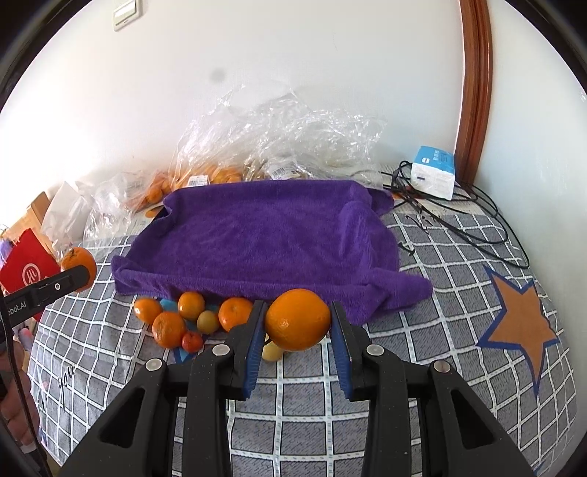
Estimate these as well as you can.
Query: What's the distance from my viewpoint to the smooth orange @ (298, 318) (centimetres)? No need to be exact. Number only.
Result: 10
Query: Before I pick it up, is the smooth orange @ (298, 318) wider than 2 cm?
Result: yes
